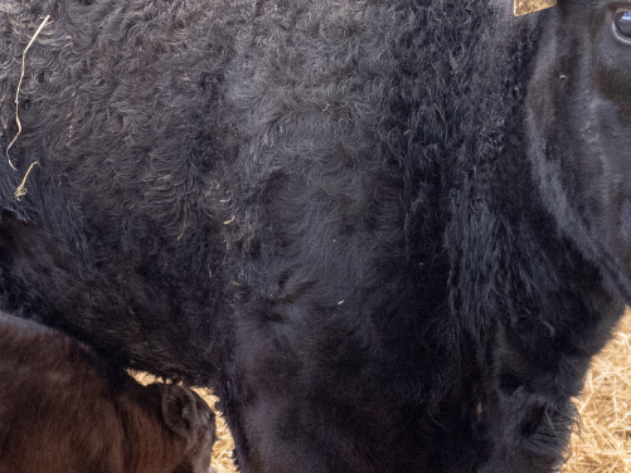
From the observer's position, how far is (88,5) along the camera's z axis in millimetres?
2949

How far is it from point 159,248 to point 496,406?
34.3 inches

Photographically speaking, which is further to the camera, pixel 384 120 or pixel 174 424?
pixel 174 424

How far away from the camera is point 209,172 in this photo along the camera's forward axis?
8.72 ft

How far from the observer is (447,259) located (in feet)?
8.27

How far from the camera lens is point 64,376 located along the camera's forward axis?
284 cm

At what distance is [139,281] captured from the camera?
2.88 metres

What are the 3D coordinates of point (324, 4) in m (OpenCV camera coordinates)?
(0.02, -0.51, 2.58)

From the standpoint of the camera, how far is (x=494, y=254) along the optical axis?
8.21 feet

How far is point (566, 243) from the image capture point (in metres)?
2.49

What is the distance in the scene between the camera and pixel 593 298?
2.54 meters

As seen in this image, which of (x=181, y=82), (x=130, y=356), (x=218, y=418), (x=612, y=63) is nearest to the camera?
(x=612, y=63)

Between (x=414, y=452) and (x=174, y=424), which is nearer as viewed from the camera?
(x=414, y=452)

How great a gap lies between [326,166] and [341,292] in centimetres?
27

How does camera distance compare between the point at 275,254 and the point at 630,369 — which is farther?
the point at 630,369

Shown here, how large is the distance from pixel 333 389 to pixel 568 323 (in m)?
0.54

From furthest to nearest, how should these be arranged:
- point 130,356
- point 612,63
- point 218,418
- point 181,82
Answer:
point 218,418 > point 130,356 > point 181,82 > point 612,63

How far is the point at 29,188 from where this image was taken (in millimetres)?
3016

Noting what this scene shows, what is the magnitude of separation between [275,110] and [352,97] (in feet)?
0.55

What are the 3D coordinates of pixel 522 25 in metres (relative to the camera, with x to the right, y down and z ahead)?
(0.44, -0.45, 2.50)

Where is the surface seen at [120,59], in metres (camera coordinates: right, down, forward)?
(-0.48, -0.43, 2.84)

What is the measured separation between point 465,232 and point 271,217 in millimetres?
415

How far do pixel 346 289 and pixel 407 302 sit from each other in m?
0.13
